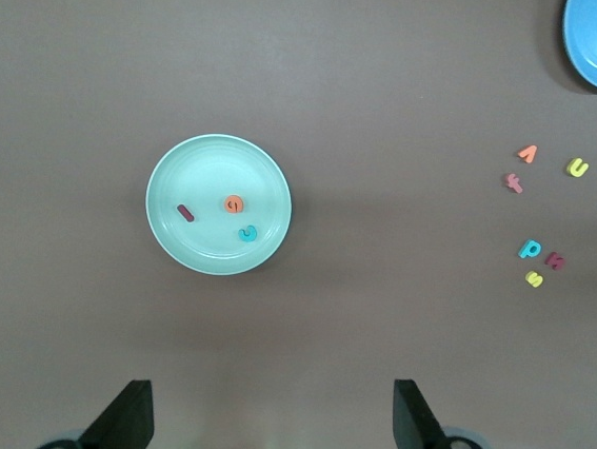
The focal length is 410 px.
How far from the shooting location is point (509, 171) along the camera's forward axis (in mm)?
602

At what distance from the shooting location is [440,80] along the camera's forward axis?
56.2cm

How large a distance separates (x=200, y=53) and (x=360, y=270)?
380mm

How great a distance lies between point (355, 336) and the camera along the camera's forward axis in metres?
0.657

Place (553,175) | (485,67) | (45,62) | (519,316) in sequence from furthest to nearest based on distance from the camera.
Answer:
(519,316) → (553,175) → (485,67) → (45,62)

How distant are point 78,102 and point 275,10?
0.937 feet

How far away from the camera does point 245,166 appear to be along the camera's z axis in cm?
57.0

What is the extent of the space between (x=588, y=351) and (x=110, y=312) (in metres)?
0.798

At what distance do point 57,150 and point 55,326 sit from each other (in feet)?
0.883

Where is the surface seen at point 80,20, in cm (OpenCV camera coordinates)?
(-27.4, -25.6, 51.6)

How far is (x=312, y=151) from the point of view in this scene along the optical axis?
0.577 m

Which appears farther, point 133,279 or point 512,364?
point 512,364

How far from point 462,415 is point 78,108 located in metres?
0.784

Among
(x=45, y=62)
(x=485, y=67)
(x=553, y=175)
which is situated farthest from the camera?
(x=553, y=175)

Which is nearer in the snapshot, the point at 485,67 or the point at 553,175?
the point at 485,67

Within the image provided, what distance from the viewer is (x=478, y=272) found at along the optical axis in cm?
64.1

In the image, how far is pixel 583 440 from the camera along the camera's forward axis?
74.4 centimetres

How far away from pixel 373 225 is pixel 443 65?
0.785 ft

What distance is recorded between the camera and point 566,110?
584mm

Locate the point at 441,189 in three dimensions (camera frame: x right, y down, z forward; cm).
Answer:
(21.2, -5.2, 60.2)

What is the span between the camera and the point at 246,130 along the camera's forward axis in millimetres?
564

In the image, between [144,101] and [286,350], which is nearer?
[144,101]

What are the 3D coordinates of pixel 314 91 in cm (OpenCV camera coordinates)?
(2.1, -18.0, 55.6)
